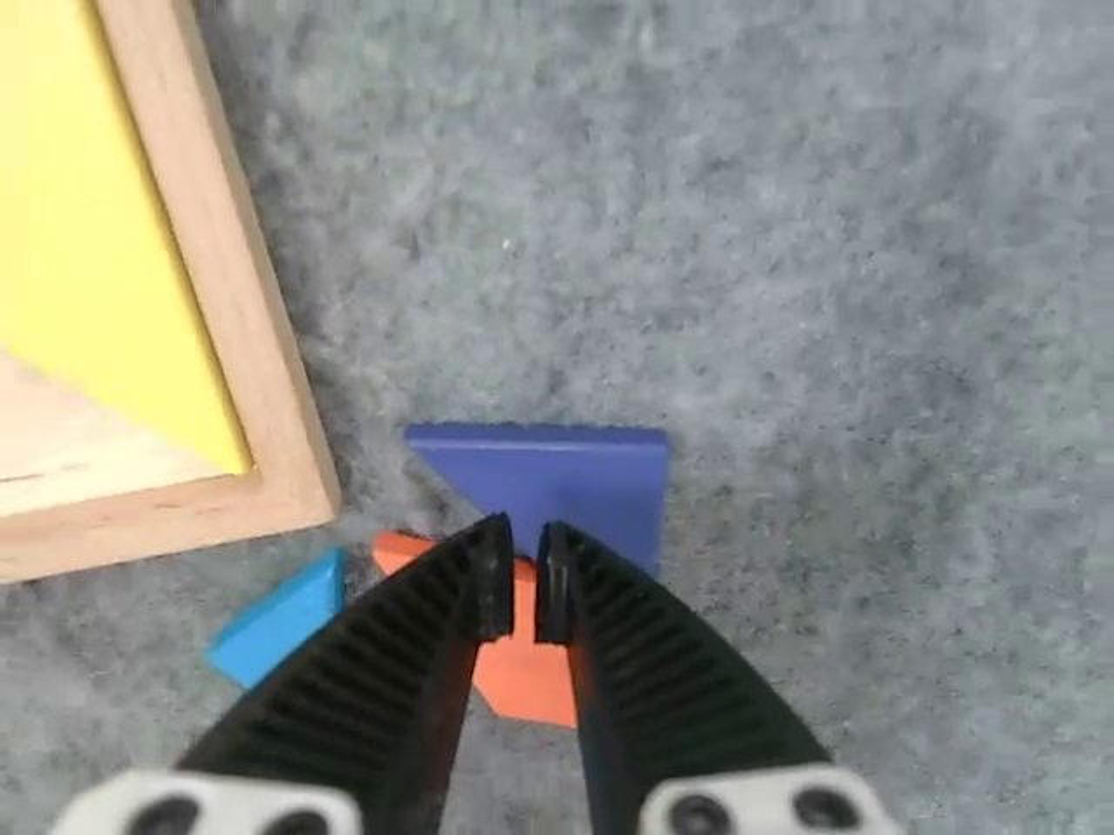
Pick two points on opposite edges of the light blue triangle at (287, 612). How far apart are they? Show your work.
True span ≈ 3.3 cm
Edge pixels: (221, 670), (345, 563)
Span in pixels = √((345 - 221)² + (670 - 563)²) = 164 px
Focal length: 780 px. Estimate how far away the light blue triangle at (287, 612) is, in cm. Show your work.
Depth = focal length × true span / span in pixels = 780 × 3.3 / 164 = 15.7 cm
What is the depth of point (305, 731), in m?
0.08
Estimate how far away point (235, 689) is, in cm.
16.3
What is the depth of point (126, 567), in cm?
15.0
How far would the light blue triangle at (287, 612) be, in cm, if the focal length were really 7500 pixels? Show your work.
Depth = focal length × true span / span in pixels = 7500 × 3.3 / 164 = 150.9 cm
